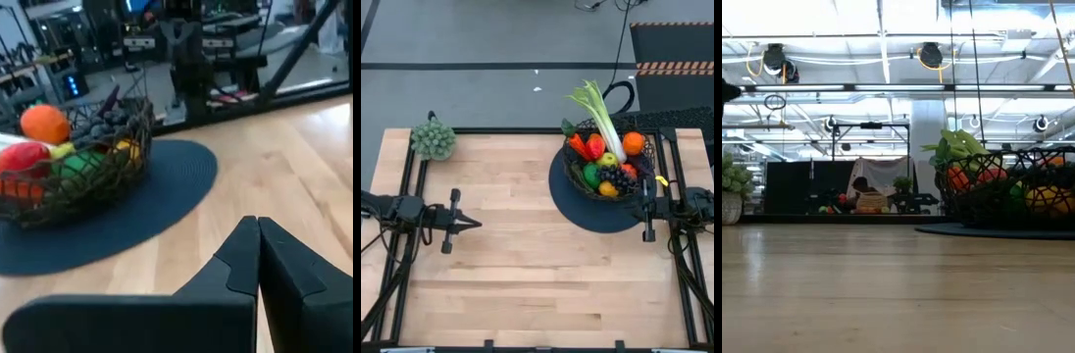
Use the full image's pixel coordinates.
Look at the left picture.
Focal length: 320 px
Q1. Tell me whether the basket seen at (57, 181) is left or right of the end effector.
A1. left

